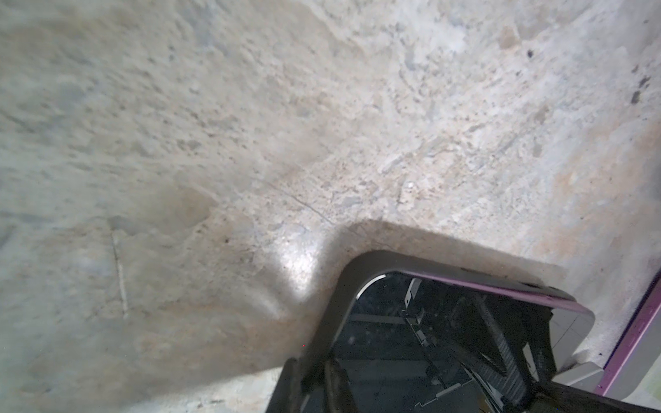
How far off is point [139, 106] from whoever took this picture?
2.2 inches.
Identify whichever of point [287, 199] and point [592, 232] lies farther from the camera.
Point [592, 232].
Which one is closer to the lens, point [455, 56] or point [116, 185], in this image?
Point [116, 185].
